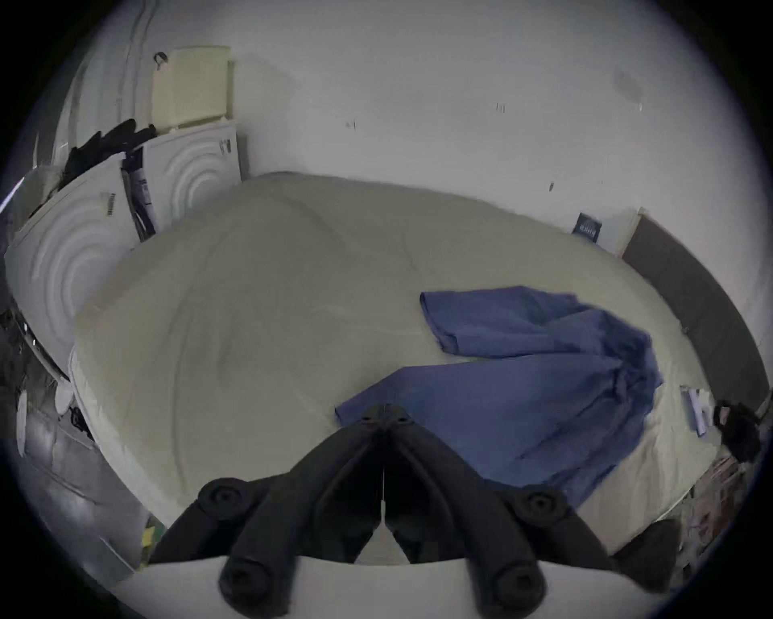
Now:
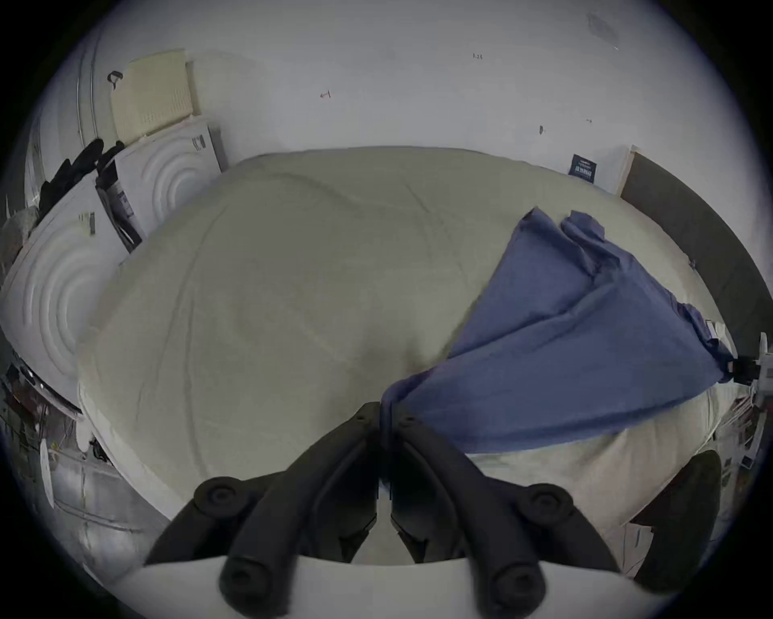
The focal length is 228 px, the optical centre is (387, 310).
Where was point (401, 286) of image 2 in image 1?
[370, 342]
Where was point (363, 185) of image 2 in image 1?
[364, 230]
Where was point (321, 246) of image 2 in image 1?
[311, 289]
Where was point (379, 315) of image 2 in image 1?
[345, 366]
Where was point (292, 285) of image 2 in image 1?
[279, 323]
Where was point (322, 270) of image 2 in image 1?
[306, 314]
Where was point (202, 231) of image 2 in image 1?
[211, 244]
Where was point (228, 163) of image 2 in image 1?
[249, 173]
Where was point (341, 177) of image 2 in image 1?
[346, 216]
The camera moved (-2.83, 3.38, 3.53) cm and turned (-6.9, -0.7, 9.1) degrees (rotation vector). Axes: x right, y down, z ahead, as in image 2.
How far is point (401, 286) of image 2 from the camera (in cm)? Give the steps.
In image 1: (370, 342)
Lens distortion: small
Corrected for the turn = (370, 342) rotated by (6.9, 0.7, -9.1) degrees = (376, 316)
Shift in y = 316 - 286 = 30 px
Pixels from centre = 316 - 310 = 6 px
Depth = (focal length * move down - pixels from centre * move ahead) / shift = (228 * 3.38 - 6 * 3.53) / 30 = (770.64 - 21.18) / 30 = 749.46 / 30 = 25.0 cm
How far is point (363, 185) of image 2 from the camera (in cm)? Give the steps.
In image 1: (364, 230)
Lens distortion: too large to triangulate
Depth: about 43.2 cm
